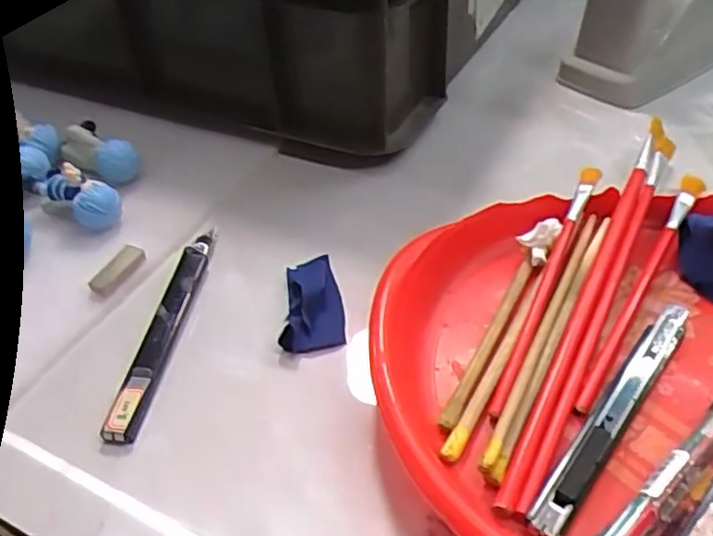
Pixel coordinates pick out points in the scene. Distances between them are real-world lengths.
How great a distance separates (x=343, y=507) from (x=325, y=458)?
0.025m

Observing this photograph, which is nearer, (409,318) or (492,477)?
(492,477)

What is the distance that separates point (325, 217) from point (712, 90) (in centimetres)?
29.4

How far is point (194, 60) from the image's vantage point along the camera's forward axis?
1.521ft

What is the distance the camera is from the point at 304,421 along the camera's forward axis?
303 millimetres

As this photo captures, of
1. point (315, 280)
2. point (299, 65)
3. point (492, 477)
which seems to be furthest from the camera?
point (299, 65)

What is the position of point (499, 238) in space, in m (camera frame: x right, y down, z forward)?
(0.078, -0.016, 0.364)

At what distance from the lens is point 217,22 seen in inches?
16.76

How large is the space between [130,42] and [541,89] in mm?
303

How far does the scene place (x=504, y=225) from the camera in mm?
365

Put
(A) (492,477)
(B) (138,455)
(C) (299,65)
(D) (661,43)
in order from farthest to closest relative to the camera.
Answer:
(D) (661,43) > (C) (299,65) > (B) (138,455) > (A) (492,477)

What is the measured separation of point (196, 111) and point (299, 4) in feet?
0.463

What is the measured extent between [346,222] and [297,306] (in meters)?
0.086

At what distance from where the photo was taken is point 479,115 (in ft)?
1.598

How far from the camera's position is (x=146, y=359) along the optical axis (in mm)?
323

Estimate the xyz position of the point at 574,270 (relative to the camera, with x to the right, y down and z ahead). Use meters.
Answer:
(0.112, 0.001, 0.339)

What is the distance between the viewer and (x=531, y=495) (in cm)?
25.5

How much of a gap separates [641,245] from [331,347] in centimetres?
17.0

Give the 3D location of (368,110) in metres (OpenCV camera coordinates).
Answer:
(0.007, -0.097, 0.409)

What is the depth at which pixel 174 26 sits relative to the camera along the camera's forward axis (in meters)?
0.450

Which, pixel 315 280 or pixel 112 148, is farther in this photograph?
pixel 112 148

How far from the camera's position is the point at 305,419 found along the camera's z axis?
0.995 ft

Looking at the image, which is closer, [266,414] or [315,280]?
[266,414]
